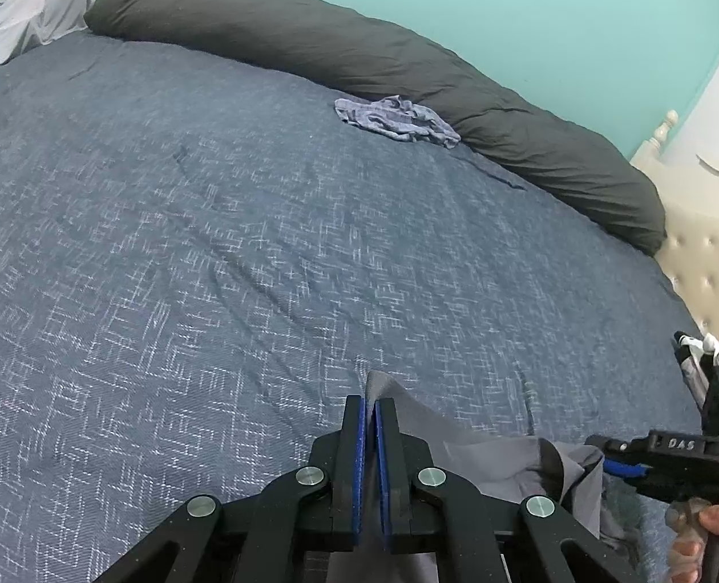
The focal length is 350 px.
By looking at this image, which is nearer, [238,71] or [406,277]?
[406,277]

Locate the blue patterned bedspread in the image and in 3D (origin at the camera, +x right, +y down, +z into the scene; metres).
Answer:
[195,244], at (-0.119, -0.036, 0.237)

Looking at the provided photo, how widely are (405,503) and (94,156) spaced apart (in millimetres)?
377

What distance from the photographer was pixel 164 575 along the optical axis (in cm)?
4.3

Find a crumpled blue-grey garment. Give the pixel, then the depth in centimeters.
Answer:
(394, 117), 60.4 centimeters

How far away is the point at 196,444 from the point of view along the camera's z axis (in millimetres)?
152

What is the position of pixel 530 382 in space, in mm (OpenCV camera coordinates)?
(157, 82, 290)

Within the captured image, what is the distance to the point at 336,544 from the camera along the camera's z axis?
0.060 meters

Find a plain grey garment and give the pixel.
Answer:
(475, 471)

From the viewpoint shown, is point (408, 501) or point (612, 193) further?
point (612, 193)

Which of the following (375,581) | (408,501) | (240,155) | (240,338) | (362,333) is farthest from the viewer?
(240,155)

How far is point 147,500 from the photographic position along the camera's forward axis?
12.2 cm

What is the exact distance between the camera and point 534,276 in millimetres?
453

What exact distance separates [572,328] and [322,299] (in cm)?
34.5

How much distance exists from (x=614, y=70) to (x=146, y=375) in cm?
149.9

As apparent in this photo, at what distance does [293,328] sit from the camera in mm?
225

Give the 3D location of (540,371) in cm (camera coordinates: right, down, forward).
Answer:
(17.9, 7.7, 31.0)

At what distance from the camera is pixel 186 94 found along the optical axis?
1.365 feet

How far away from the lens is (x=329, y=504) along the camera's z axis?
0.224 ft

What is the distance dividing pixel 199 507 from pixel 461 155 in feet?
2.532

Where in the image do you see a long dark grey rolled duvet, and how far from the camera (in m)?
(366, 56), 0.623 m
